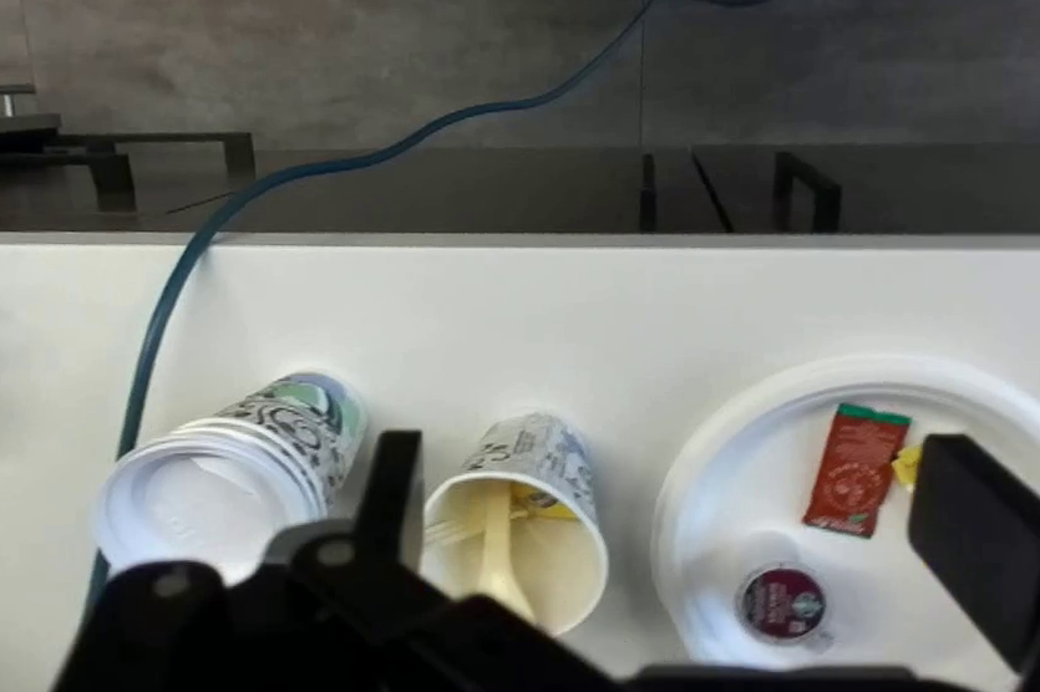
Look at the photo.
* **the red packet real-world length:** 6.7 centimeters
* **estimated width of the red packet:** 3.5 centimeters
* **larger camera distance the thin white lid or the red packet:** the red packet
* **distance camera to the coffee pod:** 45.5 centimeters
